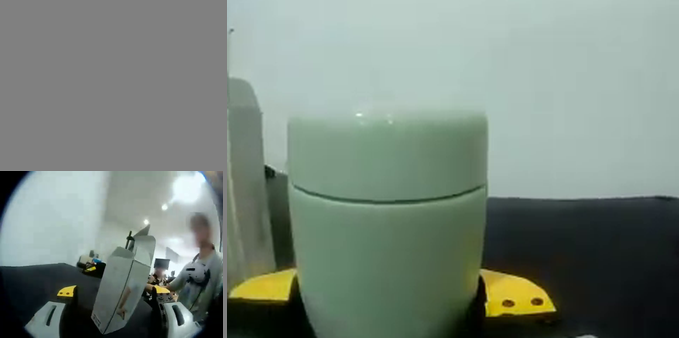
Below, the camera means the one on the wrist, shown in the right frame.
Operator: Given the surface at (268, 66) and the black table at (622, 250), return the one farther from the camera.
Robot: The surface at (268, 66), by depth.
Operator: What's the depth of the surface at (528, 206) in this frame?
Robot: It's 54.7 centimeters away.
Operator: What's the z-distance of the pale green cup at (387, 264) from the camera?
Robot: Around 6.8 centimeters.
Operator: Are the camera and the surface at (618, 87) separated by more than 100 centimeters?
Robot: No
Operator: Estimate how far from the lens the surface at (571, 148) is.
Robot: It's 57.1 centimeters away.
